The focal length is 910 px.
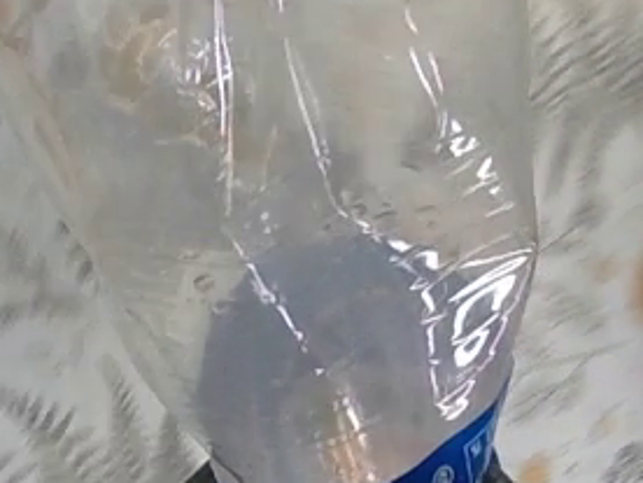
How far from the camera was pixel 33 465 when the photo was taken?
310 mm

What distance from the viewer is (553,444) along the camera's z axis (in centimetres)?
41.6

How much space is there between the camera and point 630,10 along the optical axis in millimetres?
428

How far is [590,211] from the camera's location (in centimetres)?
42.2

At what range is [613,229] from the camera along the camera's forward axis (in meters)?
0.429

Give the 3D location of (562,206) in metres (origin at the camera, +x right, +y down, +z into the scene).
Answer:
(0.110, -0.015, 0.414)

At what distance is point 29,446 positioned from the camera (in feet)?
1.014

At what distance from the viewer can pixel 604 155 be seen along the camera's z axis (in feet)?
1.394

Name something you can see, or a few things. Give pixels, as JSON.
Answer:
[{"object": "clear plastic bottle", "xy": [320, 262]}]

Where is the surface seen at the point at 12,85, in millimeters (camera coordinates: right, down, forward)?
(-98, -49, 304)

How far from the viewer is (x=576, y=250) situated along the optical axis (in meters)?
0.419
